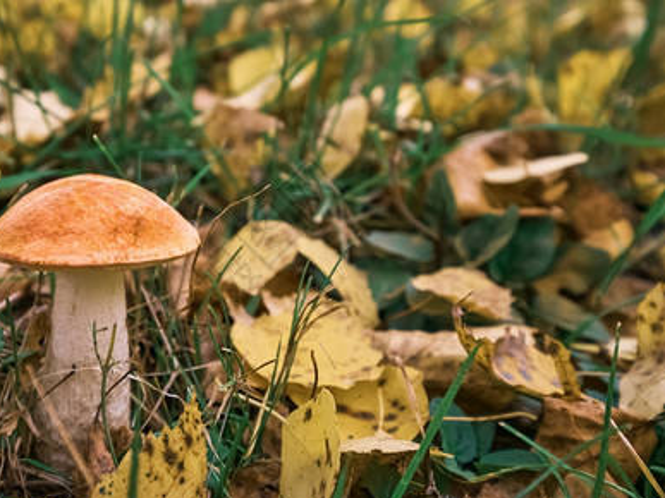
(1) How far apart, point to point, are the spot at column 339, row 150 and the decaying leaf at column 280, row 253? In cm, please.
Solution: around 10.0 centimeters
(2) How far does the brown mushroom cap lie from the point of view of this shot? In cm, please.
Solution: around 36.5 centimeters
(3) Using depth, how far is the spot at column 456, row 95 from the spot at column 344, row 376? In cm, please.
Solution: around 26.6 centimeters
